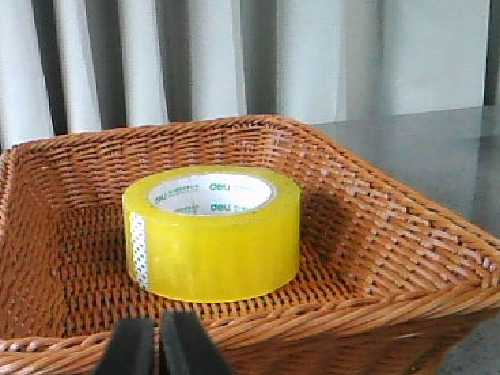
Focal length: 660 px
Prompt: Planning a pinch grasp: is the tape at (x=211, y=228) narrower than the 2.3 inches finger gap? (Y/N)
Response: N

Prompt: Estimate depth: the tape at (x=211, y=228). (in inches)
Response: Approx. 14.2 inches

